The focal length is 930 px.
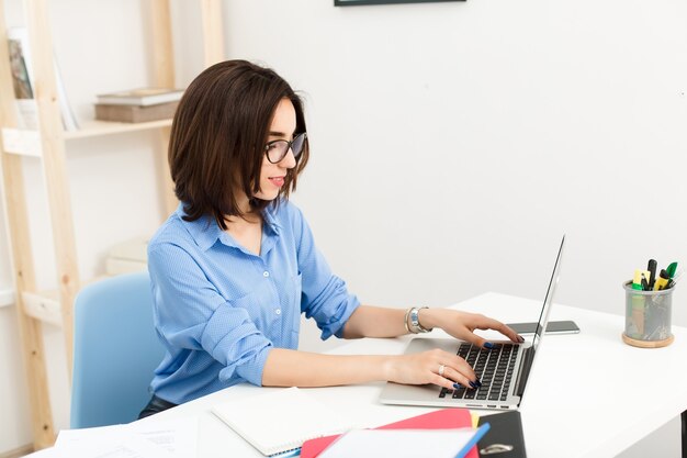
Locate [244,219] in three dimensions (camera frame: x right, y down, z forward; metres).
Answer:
(-0.20, -0.02, 1.88)

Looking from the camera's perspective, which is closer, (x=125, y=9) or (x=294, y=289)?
(x=294, y=289)

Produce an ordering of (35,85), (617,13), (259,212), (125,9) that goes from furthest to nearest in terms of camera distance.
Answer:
(125,9)
(35,85)
(617,13)
(259,212)

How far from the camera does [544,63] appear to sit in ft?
7.95

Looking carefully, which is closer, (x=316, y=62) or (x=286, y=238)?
(x=286, y=238)

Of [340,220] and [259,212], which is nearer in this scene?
[259,212]

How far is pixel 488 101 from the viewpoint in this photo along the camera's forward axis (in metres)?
2.56

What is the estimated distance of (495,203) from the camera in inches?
102

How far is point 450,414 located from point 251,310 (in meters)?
0.57

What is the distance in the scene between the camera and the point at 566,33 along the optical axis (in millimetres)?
2363

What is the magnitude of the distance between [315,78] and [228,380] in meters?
1.43

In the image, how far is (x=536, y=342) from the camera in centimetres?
170

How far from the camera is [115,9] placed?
318 centimetres

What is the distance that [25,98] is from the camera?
2.85 metres

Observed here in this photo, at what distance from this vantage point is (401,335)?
6.31ft

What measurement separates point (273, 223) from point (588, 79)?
0.95 meters

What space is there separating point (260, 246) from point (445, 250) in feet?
3.21

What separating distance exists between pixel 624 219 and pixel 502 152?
40 centimetres

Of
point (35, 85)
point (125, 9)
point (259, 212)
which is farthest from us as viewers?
point (125, 9)

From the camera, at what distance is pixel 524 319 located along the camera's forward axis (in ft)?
6.40

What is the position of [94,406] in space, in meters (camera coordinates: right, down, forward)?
(-0.52, 0.37, 1.93)

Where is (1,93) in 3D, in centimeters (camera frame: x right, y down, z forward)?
(-106, -42, 287)

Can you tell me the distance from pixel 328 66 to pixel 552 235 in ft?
3.04
